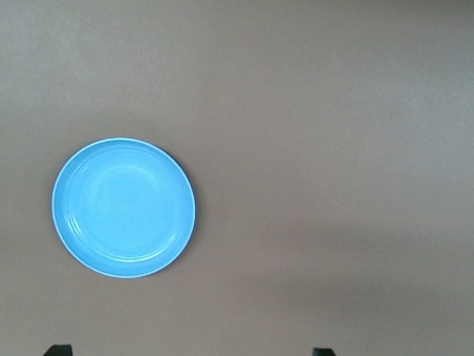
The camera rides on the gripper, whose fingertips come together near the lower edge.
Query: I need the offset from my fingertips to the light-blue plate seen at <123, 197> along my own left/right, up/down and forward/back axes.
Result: Left: 125 millimeters; up: 26 millimeters; forward: 414 millimeters.
